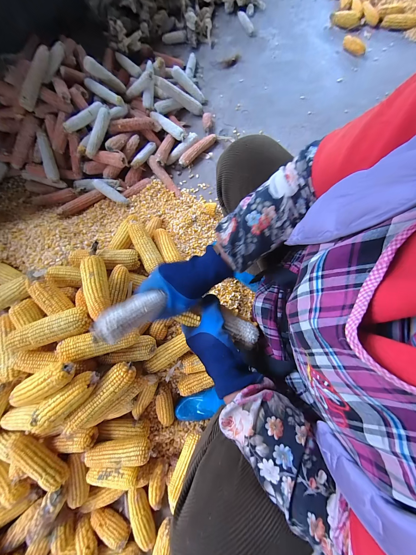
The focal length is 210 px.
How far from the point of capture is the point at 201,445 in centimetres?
36.5

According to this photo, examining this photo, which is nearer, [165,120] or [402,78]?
[165,120]

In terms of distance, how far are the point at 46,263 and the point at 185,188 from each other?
1.863 ft

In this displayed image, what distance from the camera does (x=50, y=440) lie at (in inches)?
22.01

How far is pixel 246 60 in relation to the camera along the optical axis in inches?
43.15

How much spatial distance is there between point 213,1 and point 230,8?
9.2cm

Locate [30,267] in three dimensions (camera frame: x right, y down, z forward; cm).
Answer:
(-55.3, -3.1, 66.3)

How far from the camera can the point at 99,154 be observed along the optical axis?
0.80 meters

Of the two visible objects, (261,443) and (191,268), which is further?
(191,268)

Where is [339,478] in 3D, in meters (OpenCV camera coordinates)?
(0.124, 0.189, 0.200)

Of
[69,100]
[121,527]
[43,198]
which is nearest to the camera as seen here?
[121,527]

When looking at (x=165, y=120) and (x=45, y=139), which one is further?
(x=165, y=120)

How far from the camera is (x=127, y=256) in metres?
0.64

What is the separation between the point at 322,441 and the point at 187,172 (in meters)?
0.94

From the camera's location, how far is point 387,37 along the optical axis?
115.0cm

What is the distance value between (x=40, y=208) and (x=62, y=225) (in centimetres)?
18.9

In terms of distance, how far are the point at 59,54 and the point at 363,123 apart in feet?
3.61

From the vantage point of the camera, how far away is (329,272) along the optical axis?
0.532 ft

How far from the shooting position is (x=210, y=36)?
1.11 m

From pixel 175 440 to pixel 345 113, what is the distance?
59.06 inches

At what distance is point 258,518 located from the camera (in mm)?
261

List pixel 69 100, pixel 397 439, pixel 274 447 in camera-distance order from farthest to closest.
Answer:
1. pixel 69 100
2. pixel 274 447
3. pixel 397 439

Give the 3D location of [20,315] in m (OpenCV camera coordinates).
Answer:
(-0.465, 0.093, 0.527)
